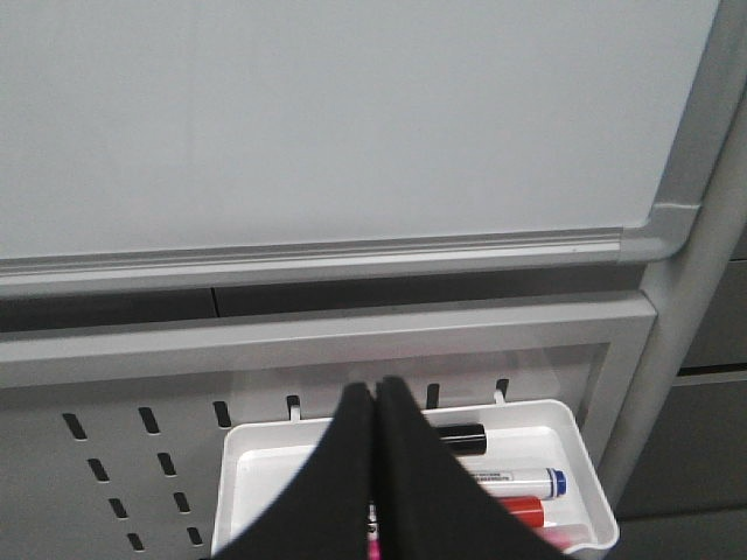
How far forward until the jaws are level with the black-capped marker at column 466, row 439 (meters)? roughly 0.191 meters
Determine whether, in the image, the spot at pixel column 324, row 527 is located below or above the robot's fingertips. below
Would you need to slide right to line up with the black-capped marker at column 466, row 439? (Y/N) Y
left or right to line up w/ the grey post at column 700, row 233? right
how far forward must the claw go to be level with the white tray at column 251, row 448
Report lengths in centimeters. roughly 19.8 centimeters
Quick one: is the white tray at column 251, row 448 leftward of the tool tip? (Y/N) Y
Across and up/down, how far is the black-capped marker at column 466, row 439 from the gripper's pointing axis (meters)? right 0.056 meters, down 0.150 meters
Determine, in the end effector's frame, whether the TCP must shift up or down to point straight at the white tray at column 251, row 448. down
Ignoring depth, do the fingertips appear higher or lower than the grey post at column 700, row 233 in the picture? lower
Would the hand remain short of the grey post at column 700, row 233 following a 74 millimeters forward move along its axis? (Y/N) Y
